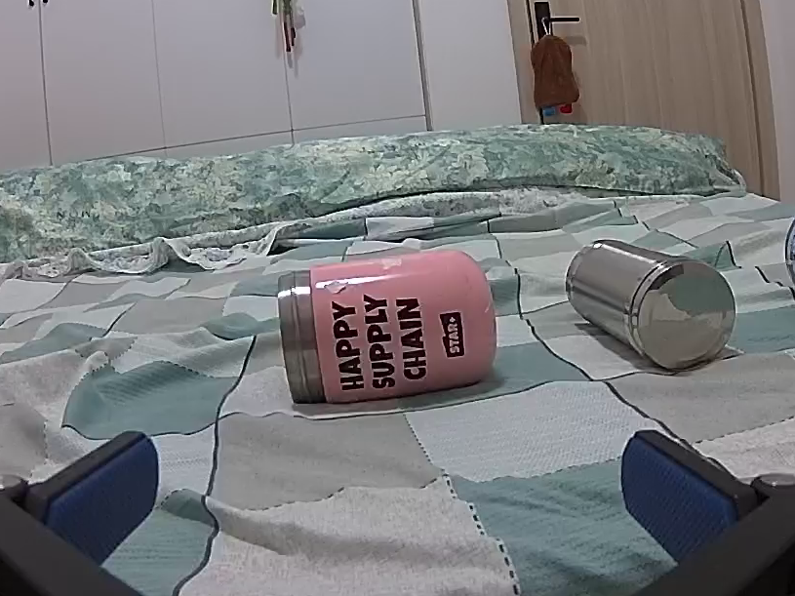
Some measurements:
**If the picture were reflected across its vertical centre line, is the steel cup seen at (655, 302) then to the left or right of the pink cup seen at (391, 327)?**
left

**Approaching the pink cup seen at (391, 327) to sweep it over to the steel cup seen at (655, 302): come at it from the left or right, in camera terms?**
left

